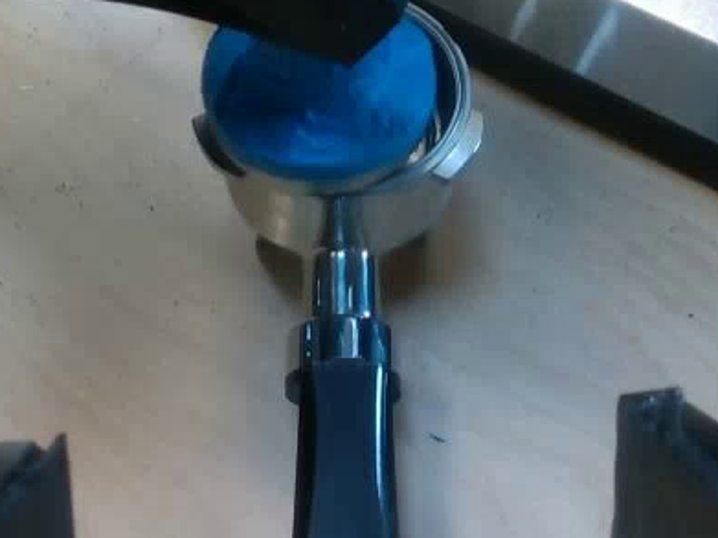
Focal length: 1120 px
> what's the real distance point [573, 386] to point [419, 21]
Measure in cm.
9.8 centimeters.
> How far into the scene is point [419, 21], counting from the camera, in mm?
266 millimeters.
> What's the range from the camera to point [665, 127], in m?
0.306 meters.
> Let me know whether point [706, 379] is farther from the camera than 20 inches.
No.
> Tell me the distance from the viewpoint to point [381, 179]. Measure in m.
0.240 meters.
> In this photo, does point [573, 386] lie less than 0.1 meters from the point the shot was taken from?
No.
